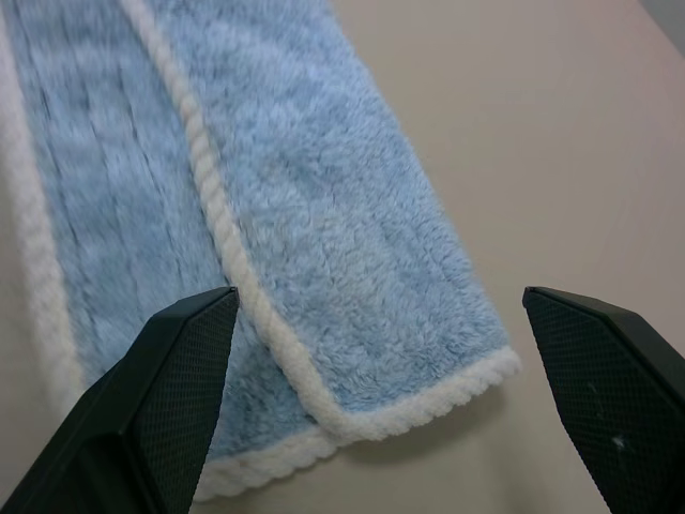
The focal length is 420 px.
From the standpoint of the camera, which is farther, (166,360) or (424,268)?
(424,268)

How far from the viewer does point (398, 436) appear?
123mm

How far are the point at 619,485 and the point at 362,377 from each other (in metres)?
0.064

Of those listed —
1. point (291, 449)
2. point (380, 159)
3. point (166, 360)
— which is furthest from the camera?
point (380, 159)

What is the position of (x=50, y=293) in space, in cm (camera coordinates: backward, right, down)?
(-10.0, -6.9, 0.9)

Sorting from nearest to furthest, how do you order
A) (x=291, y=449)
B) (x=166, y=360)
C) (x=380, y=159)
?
(x=166, y=360) < (x=291, y=449) < (x=380, y=159)

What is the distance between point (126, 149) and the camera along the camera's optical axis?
0.121m

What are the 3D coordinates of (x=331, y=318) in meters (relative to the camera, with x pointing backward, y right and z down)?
(-0.122, -0.002, 0.018)

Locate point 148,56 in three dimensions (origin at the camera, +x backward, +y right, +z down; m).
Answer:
(-0.135, -0.061, -0.065)

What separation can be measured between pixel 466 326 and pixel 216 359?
0.081 m

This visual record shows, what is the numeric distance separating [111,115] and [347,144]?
74 millimetres

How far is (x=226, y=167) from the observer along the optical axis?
12.8cm

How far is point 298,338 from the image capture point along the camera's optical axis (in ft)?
0.381

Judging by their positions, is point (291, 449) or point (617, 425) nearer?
point (617, 425)

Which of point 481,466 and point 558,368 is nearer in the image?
point 558,368

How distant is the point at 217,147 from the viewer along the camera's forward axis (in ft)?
0.424

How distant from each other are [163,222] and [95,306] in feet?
0.092

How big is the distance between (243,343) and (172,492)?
0.049m

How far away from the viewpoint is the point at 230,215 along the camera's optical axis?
4.81 inches

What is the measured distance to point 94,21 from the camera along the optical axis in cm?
13.2

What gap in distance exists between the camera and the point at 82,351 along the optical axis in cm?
9.8

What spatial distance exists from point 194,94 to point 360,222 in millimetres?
67

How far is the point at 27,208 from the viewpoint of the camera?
10.5cm
